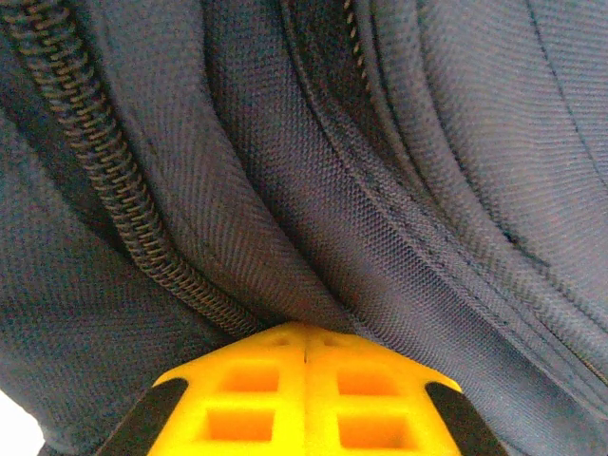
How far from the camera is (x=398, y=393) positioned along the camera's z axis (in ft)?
0.202

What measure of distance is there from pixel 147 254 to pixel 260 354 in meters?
0.029

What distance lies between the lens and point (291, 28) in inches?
2.41

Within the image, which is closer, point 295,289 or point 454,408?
point 454,408

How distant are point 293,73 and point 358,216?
1.15 inches

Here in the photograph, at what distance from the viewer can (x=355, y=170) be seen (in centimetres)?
7.0

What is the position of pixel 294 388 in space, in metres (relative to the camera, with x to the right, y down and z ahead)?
(-0.001, 0.027, 0.062)

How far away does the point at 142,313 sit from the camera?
0.079m

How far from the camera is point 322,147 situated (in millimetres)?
69

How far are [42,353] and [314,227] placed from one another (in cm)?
5.9

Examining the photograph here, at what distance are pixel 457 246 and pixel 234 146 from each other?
0.159 ft

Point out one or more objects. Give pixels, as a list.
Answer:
- zipper (115,190)

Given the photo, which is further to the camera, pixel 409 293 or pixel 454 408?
pixel 409 293

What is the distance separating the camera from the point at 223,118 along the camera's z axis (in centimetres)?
6.6

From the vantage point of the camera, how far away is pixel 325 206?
0.241ft

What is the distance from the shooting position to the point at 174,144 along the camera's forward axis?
64mm

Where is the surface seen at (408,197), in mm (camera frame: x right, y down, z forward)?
(21, -6, 72)

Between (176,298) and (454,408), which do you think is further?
(176,298)
